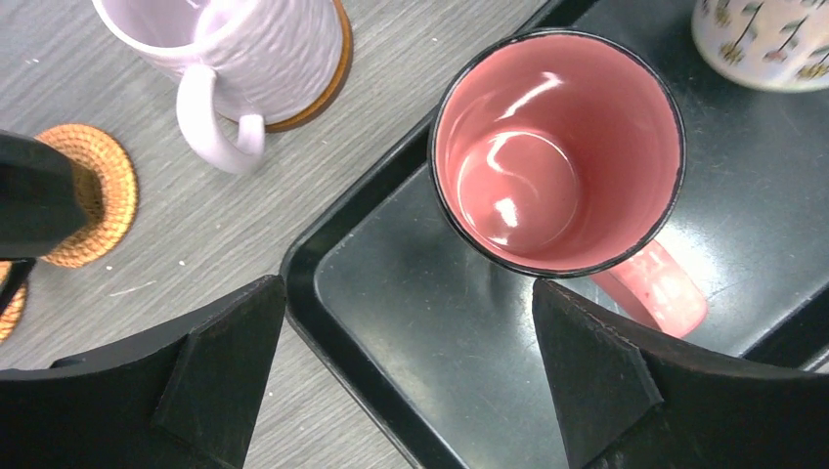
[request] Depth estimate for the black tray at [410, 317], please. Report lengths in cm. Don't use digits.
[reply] twenty-seven centimetres
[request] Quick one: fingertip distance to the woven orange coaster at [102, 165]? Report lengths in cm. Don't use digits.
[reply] twenty-six centimetres
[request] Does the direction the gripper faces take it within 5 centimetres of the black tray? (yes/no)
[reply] no
